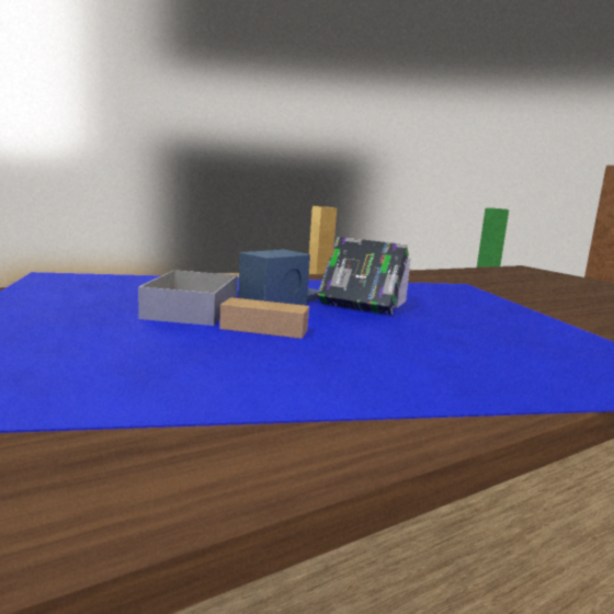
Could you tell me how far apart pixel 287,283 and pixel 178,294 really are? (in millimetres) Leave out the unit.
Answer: 130
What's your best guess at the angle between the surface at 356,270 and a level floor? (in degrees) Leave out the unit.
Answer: 51
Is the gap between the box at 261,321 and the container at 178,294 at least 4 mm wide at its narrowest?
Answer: yep
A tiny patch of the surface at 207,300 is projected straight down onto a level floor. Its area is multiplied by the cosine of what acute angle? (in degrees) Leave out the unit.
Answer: 90
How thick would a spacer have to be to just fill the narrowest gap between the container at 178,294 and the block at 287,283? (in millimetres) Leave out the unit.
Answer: 4
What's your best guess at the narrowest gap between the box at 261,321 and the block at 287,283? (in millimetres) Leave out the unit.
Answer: 46
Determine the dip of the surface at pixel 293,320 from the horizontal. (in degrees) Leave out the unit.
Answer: 90
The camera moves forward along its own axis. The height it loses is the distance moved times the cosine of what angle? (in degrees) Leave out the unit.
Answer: 77
